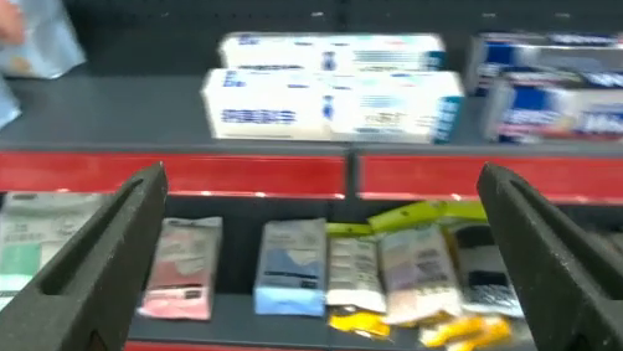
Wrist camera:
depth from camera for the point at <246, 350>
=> Roughly 0.658 m.
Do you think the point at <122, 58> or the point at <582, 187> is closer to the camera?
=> the point at <582, 187>
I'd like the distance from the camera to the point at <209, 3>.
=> The depth is 0.567 m.
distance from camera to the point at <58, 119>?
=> The camera is 0.411 m from the point at <58, 119>.
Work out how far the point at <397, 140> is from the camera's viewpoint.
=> Depth: 0.375 m.
